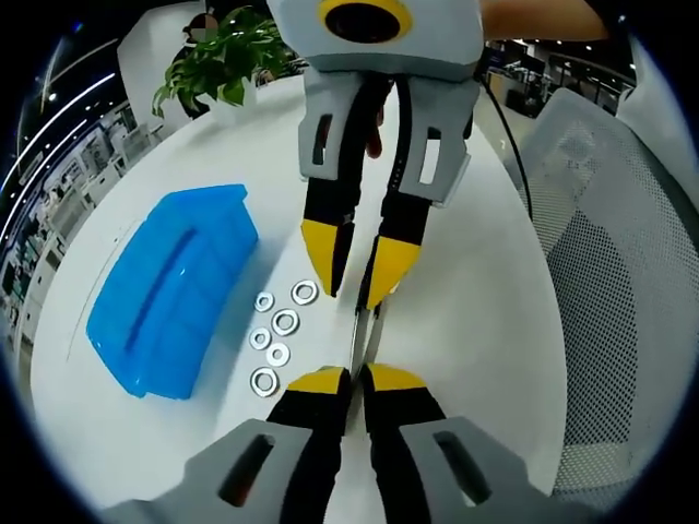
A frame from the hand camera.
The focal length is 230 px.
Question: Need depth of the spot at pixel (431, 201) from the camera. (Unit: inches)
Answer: Estimated at 3.8 in.

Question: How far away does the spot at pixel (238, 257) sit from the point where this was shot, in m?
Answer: 0.167 m.

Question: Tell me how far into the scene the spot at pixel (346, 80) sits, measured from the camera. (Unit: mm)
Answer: Close to 85 mm.

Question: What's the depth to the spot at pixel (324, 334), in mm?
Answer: It's roughly 139 mm from the lens.

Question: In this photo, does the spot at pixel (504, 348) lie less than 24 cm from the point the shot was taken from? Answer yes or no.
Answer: yes

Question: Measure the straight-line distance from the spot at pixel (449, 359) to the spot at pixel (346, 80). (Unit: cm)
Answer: Looks like 16.2 cm.

